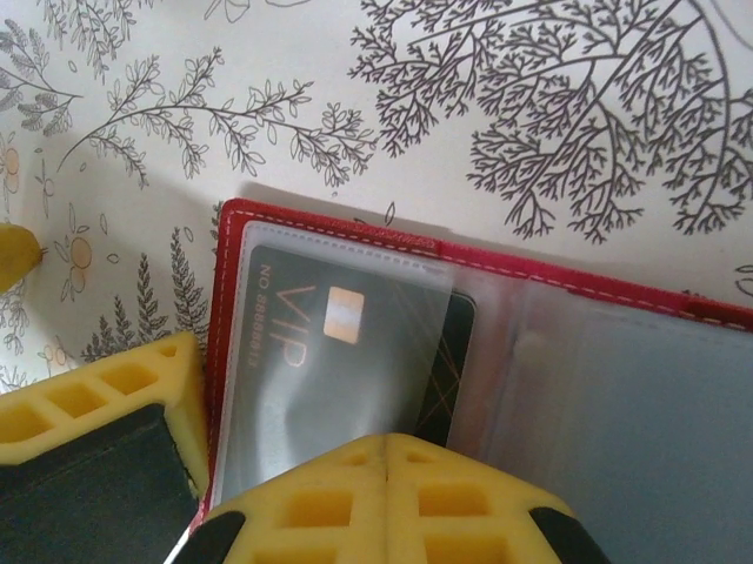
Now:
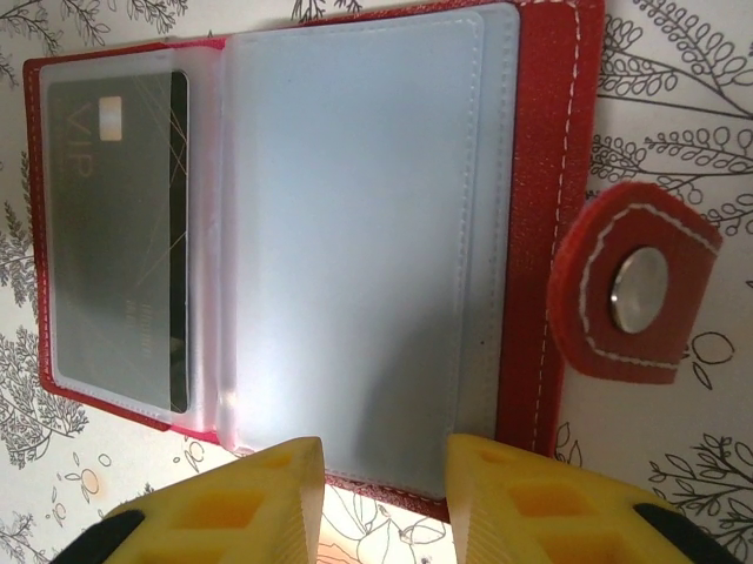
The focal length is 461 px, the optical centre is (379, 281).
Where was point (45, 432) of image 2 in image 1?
hidden
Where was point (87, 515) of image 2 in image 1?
out of view
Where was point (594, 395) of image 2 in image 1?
out of view
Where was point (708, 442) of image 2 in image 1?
out of view
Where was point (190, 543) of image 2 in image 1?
on the gripper
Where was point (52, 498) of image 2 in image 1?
out of view
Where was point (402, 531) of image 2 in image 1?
out of view
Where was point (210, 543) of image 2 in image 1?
on the gripper
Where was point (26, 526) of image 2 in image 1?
out of view
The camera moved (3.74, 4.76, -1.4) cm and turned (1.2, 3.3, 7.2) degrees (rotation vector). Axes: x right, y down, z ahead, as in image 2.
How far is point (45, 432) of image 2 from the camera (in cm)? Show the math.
Same point in image 1: hidden, so can't triangulate
Estimated depth ≈ 16.7 cm
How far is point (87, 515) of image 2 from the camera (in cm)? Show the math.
Same point in image 1: out of view, so can't triangulate
Estimated depth ≈ 16.1 cm
